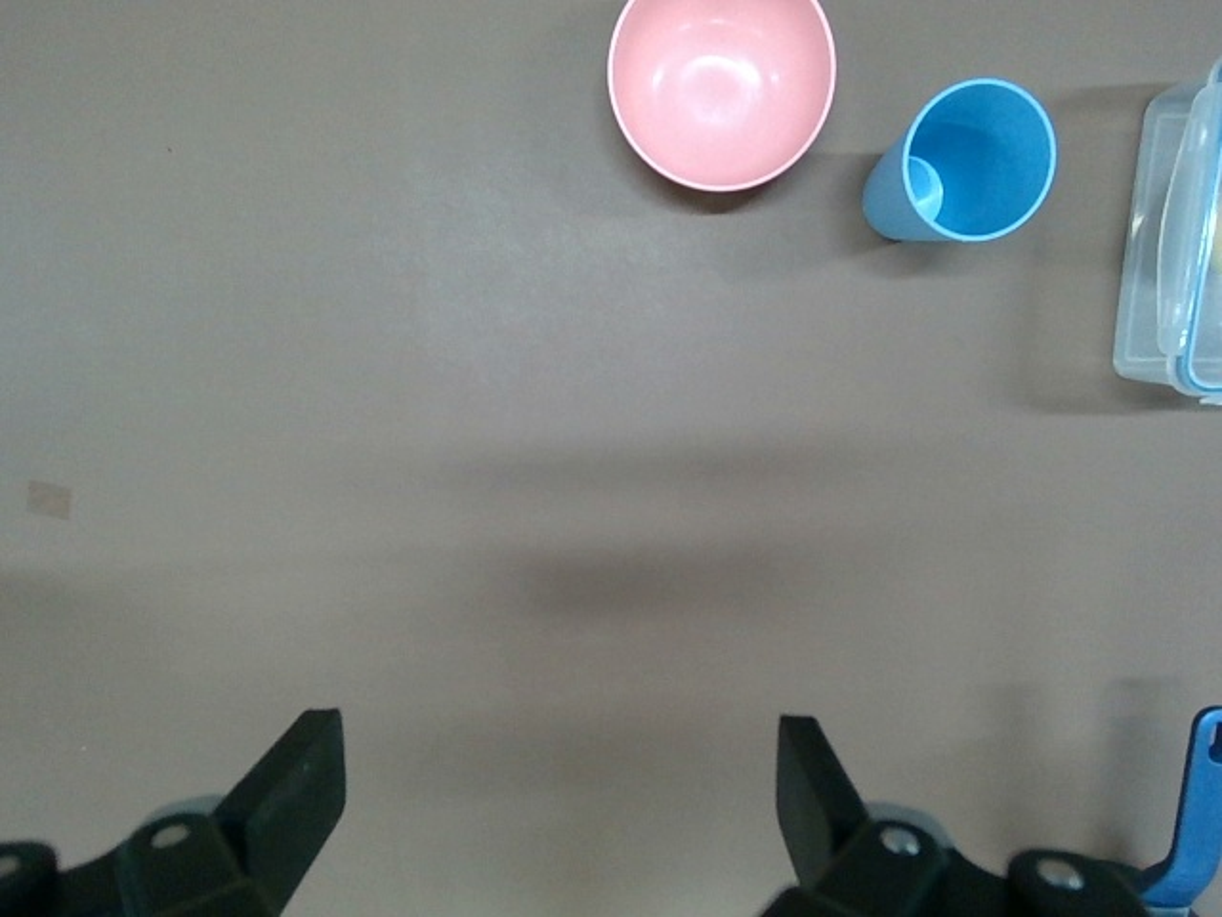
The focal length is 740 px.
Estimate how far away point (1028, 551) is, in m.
0.537
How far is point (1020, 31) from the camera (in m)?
0.480
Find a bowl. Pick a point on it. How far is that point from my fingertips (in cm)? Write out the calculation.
Where the fingertips would meet: at (567, 730), depth: about 16.4 cm
Bowl: at (722, 85), depth: about 47.0 cm
Forward = object depth - fingertip depth = 47.0 - 16.4 = 30.6 cm
Right of the fingertips: about 7.9 cm
Down from the fingertips: about -30.1 cm
Total distance = sqrt(forward^2 + right^2 + down^2) = sqrt(30.6^2 + 7.9^2 + (-30.1)^2) = 43.6 cm
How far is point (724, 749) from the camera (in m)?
0.560
